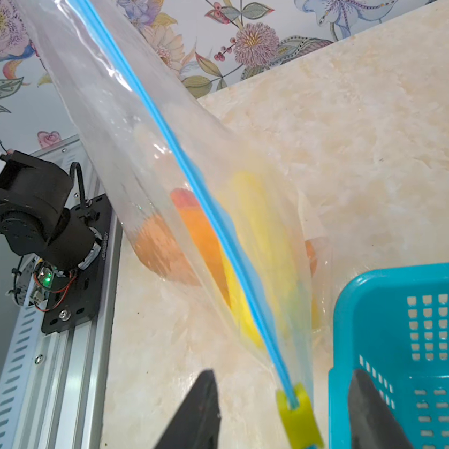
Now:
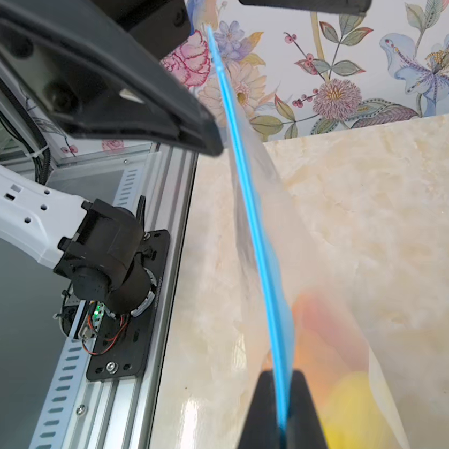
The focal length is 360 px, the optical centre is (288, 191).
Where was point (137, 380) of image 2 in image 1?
[91, 323]
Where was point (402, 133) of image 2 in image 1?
[319, 58]
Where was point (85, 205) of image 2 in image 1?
[4, 157]
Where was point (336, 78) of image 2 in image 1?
[248, 23]
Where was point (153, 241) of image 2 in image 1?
[95, 205]
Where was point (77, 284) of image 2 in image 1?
[10, 234]
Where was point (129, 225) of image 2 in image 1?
[54, 171]
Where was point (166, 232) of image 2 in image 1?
[107, 195]
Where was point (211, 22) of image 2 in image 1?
out of view
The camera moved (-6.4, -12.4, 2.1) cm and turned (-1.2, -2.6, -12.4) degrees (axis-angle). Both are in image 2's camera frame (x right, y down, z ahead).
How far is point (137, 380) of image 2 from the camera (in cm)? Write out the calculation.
In image 1: (91, 323)
Lens distortion: small, but non-square pixels can throw off triangulation
Estimated depth ≈ 42.8 cm
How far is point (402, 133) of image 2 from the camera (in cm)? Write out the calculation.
In image 1: (319, 58)
Lens distortion: small, but non-square pixels can throw off triangulation
Estimated depth ≈ 62.3 cm
